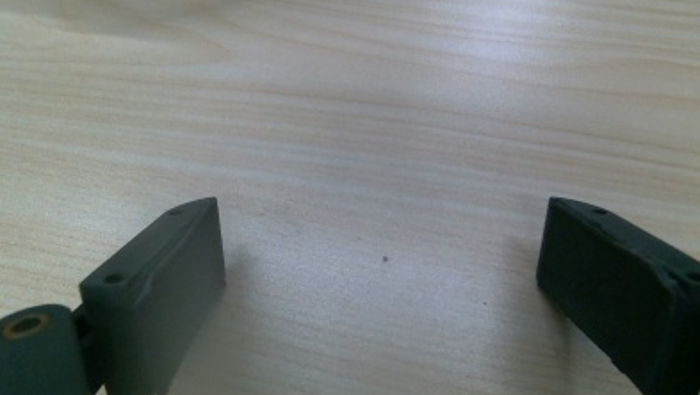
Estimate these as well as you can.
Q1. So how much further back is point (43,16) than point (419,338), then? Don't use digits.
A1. fifty-three millimetres

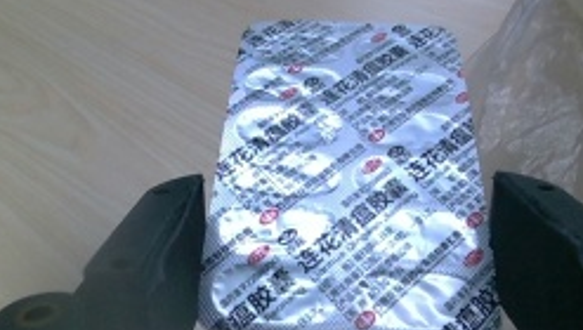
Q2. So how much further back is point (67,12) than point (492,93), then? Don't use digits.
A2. two hundred fifty-four millimetres

